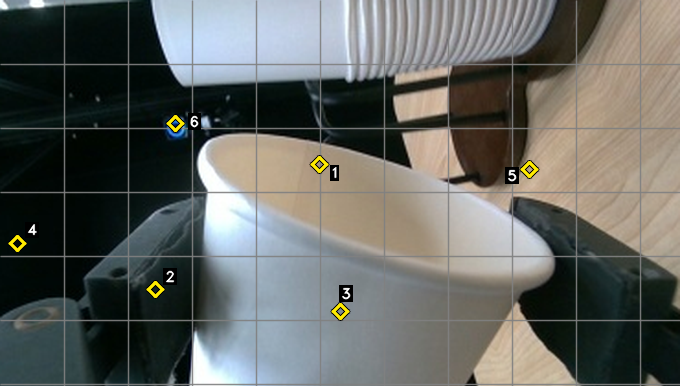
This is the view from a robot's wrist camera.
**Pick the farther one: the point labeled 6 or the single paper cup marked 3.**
The point labeled 6.

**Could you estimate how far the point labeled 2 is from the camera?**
0.07 meters.

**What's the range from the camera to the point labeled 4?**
1.35 meters.

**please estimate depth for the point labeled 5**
0.26 meters.

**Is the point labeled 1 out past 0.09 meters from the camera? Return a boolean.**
True

